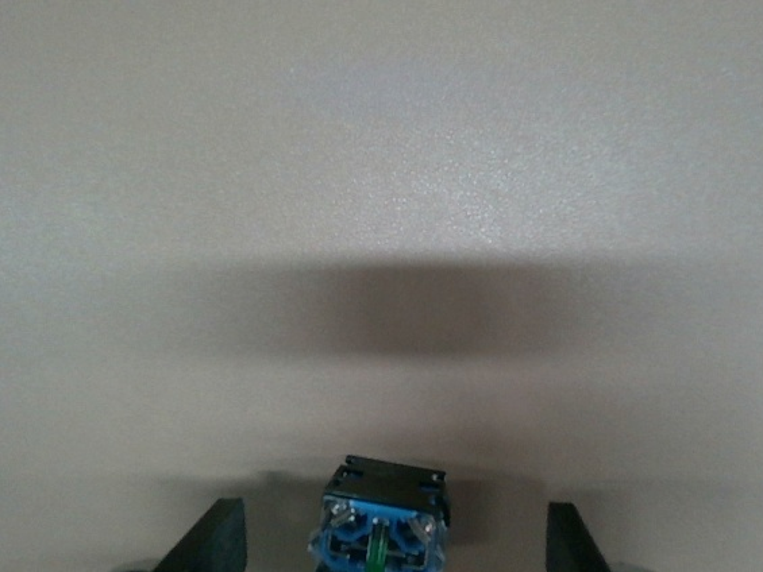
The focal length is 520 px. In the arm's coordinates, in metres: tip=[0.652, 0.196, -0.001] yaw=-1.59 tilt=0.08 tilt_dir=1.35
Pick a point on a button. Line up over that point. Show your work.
Button: pixel (378, 551)
Going straight down, the gripper lands at: (401, 515)
Gap right in the picture ≈ -0.002 m
Gap up in the picture ≈ 0.003 m
Picture right, in the arm's axes = (cos(yaw), sin(yaw)) = (cos(-1.59), sin(-1.59)) = (-0.019, -1.000)
Picture up, in the arm's axes = (-sin(yaw), cos(yaw)) = (1.000, -0.019)
Move = gap right × picture right + gap up × picture up = -0.002 × (-0.019, -1.000) + 0.003 × (1.000, -0.019) = (0.003, 0.002) m
Goal = tip + move = (0.652, 0.196) + (0.003, 0.002) = (0.655, 0.198) m
Length of the move = √(0.003² + 0.002²) = 0.004 m
Lined up already (within 0.02 m)? 0.004 < 0.02, so yes
